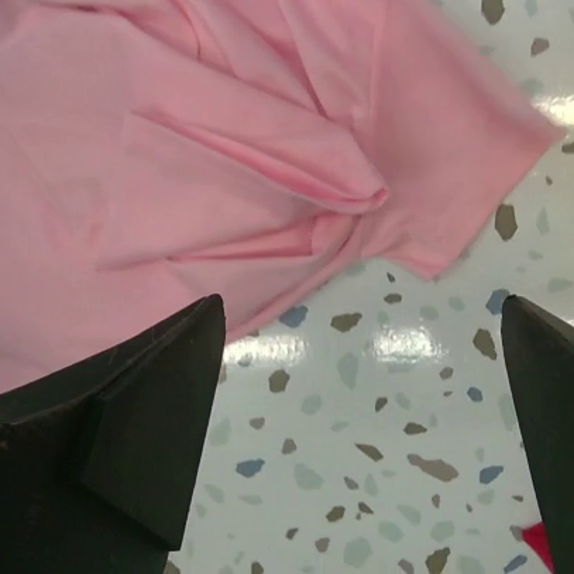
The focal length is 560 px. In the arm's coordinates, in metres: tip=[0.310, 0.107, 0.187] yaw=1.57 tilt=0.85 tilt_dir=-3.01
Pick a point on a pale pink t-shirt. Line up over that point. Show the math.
Pale pink t-shirt: at (219, 102)
Where the gripper would land: (412, 265)
Gap right in the image ≈ -0.101 m
Gap up in the image ≈ 0.090 m
Image right, in the arm's axes = (cos(yaw), sin(yaw)) = (cos(1.57), sin(1.57)) = (0.001, 1.000)
Image up, in the arm's axes = (-sin(yaw), cos(yaw)) = (-1.000, 0.001)
Move = gap right · image right + gap up · image up = -0.101 · (0.001, 1.000) + 0.090 · (-1.000, 0.001) = (-0.090, -0.101) m
Goal = tip + move = (0.310, 0.107) + (-0.090, -0.101) = (0.220, 0.006) m
Distance to move = √((-0.090)² + (-0.101)²) = 0.135 m
Lined up before moving (within 0.02 m)? 0.135 ≥ 0.02, so no
